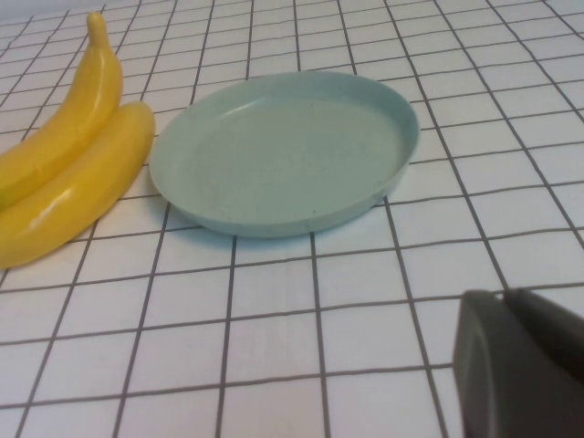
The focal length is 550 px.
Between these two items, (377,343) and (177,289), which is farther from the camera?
(177,289)

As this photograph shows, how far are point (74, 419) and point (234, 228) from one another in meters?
0.132

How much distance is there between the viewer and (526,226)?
12.56 inches

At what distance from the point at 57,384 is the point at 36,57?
45.9 cm

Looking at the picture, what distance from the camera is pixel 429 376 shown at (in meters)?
0.254

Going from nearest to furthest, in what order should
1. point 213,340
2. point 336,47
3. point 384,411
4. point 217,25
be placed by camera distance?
point 384,411, point 213,340, point 336,47, point 217,25

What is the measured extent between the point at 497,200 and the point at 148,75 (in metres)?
0.359

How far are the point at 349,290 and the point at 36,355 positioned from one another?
0.554ft

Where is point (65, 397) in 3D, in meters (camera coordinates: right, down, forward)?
(-0.109, 0.081, 0.271)

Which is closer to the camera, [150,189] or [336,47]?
[150,189]

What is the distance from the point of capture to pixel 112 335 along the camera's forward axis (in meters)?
0.297

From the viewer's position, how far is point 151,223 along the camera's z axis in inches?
14.37

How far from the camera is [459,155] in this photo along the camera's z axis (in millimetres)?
379

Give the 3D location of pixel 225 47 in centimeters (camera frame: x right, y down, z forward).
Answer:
(-6.6, -18.7, 56.9)

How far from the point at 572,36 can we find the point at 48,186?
44.7 centimetres

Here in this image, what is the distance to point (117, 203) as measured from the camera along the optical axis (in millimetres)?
385

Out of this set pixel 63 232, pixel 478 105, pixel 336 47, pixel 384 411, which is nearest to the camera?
pixel 384 411

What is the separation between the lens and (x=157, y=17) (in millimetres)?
659

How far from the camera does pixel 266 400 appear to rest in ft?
0.839

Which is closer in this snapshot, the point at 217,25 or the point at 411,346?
the point at 411,346

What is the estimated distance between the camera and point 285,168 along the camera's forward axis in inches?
15.28

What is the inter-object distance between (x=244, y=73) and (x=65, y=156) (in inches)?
7.85

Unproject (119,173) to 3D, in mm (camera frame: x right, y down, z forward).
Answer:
(-115, -38, 374)
